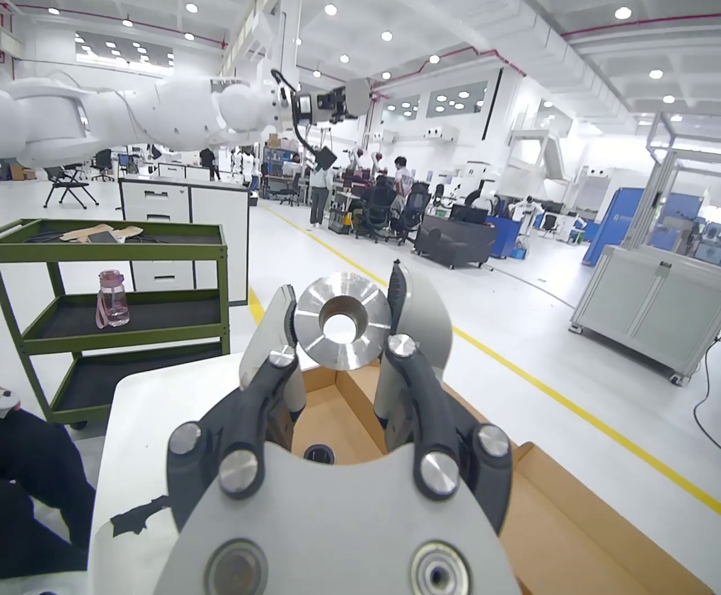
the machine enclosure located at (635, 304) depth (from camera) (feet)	6.1
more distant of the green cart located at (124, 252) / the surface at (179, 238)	surface at (179, 238)
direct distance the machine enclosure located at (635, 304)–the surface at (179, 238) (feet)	9.8
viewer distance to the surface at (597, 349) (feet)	6.7
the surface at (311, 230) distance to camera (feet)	14.9
